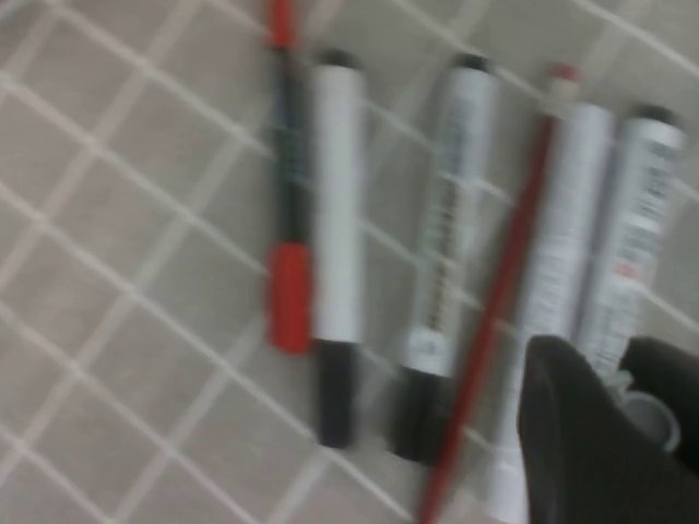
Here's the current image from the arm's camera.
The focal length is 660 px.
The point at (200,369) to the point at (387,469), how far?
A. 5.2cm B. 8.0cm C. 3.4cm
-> B
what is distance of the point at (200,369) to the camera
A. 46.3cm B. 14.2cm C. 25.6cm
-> C
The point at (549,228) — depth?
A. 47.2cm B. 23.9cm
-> B
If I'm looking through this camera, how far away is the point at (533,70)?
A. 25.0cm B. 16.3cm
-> A
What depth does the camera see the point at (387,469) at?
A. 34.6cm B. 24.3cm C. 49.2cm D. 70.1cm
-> B
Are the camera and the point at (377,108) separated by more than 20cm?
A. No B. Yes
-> B
